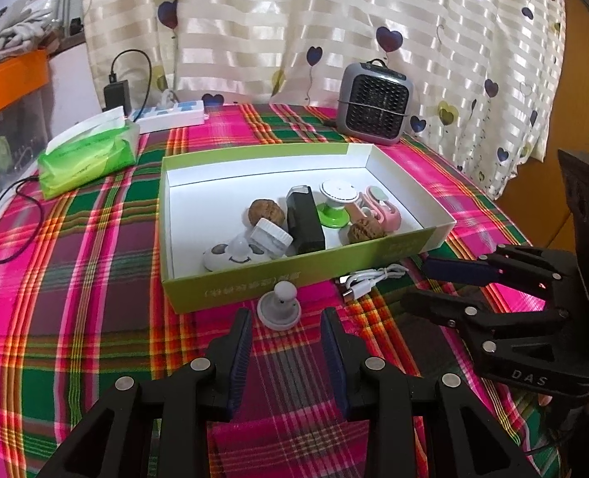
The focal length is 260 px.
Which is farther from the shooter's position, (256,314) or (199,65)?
(199,65)

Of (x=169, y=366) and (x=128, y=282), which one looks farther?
(x=128, y=282)

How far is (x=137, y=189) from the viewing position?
228 mm

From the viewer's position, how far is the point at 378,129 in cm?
37.6

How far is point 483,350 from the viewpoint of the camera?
0.09 metres

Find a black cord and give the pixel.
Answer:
(0, 262)

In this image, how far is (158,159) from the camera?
275 millimetres

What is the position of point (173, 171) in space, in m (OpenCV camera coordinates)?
(-0.117, -0.066, 0.224)

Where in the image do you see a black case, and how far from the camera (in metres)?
(305,227), 0.179 metres

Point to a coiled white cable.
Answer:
(370, 282)

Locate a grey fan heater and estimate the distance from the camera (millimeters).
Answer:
(376, 102), 352 millimeters

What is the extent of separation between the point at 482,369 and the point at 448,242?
0.577 feet

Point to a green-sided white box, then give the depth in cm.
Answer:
[245, 287], 14.8 cm

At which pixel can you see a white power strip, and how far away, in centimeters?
[172, 114], 34.3 centimeters

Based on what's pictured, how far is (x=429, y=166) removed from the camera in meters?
0.38

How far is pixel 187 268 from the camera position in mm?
170

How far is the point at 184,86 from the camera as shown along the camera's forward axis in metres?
0.40

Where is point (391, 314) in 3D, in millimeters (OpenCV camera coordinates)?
(69, 53, 168)

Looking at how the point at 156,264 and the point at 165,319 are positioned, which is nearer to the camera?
the point at 165,319

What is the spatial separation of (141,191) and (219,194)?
3.42 inches

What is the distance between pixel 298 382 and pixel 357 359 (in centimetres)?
6.3

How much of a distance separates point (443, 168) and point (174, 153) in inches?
16.87

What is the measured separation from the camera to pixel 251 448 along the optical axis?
3.78 inches
